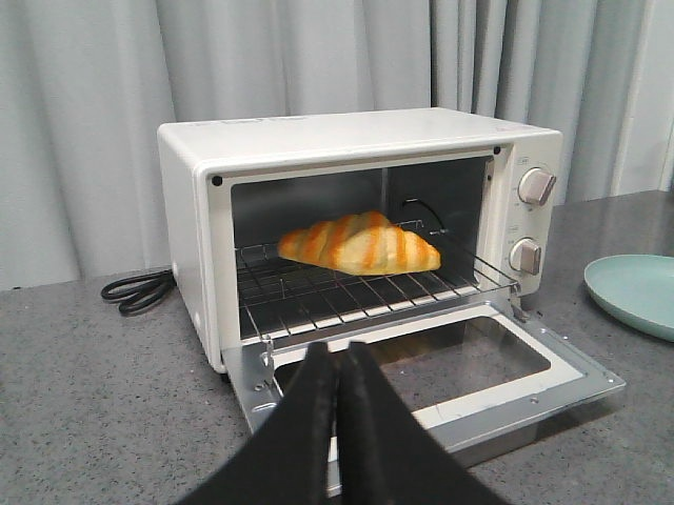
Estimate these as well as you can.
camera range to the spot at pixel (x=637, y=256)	66.4 cm
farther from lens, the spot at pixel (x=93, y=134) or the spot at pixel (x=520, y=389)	The spot at pixel (x=93, y=134)
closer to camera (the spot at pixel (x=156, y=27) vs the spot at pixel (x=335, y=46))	The spot at pixel (x=156, y=27)
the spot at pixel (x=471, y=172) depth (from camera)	53.0 cm
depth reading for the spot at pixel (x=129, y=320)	56.3 cm
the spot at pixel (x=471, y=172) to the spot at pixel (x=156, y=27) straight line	39.3 cm
